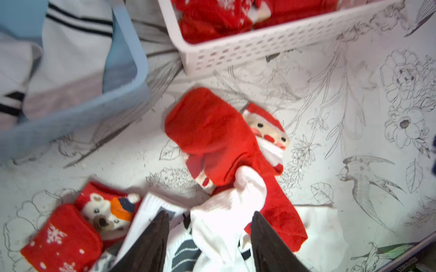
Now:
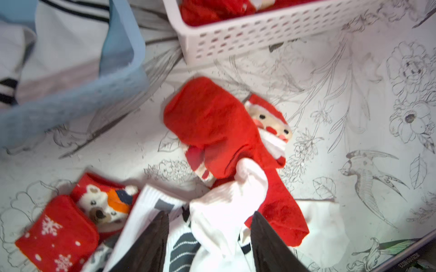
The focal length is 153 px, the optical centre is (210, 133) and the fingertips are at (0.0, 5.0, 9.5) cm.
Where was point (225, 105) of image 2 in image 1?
[224, 115]
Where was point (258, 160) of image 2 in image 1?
[256, 167]
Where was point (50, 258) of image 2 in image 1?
[54, 266]
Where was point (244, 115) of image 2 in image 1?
[242, 124]
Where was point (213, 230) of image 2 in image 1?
[213, 236]
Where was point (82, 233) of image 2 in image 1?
[86, 241]
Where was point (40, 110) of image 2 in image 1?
[46, 124]
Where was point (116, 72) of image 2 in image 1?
[120, 88]
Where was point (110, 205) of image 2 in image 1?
[113, 213]
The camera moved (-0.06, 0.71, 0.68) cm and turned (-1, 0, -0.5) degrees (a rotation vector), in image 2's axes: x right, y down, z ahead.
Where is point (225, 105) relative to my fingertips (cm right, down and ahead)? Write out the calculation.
Same point in image 1: (224, 115)
Lens distortion: small
With the camera's turn undone = (224, 115) rotated by (1, 0, 0.5) degrees = (224, 112)
Shift in y = 112 - 105 = 7 px, too small to triangulate
Depth: about 18.0 cm
Right of the camera: about 1.8 cm
Down from the camera: about -3.1 cm
Offset = (right, down, depth) - fingertips = (1.8, -3.1, 18.0) - (0.0, 5.0, 9.5) = (1.8, -8.1, 8.5) cm
If I closed now, would that point be between the fingertips? no
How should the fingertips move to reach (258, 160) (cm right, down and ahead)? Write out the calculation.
Same point in image 1: (256, 167)
Lens distortion: small
With the camera's turn undone = (256, 167) rotated by (1, 0, 0.5) degrees = (256, 165)
Shift in y = 165 - 160 = 5 px, too small to triangulate
Depth: about 19.7 cm
Right of the camera: about 6.1 cm
Down from the camera: about 3.3 cm
Offset = (right, down, depth) - fingertips = (6.1, 3.3, 19.7) - (0.0, 5.0, 9.5) = (6.1, -1.7, 10.2) cm
If I closed now, would that point be between the fingertips? no
